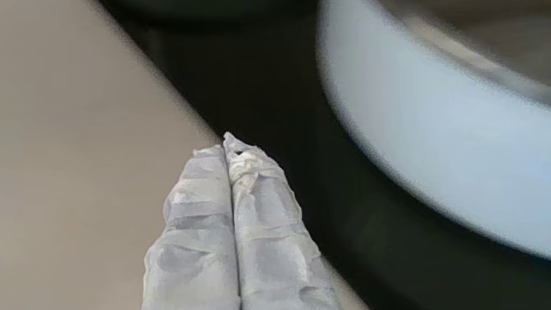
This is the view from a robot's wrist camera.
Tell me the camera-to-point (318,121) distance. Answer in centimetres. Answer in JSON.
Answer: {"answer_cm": 34.6}
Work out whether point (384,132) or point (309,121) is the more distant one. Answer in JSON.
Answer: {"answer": "point (309,121)"}
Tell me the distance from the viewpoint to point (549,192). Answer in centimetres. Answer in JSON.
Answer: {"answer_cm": 25.1}
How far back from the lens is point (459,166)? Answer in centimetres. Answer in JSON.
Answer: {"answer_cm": 26.5}
